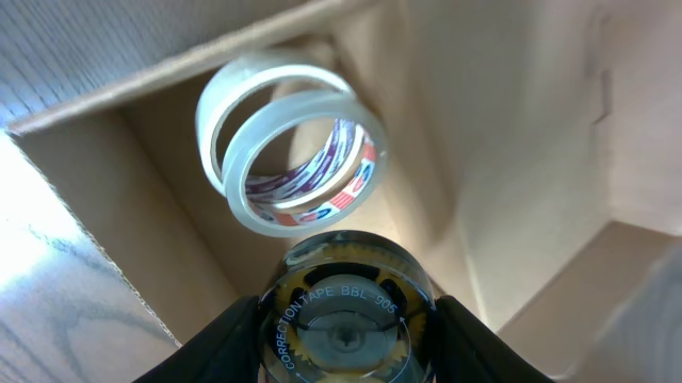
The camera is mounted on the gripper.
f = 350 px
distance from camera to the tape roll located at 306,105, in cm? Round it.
17 cm, roughly.
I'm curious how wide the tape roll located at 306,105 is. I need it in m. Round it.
Best guess: 0.09 m.
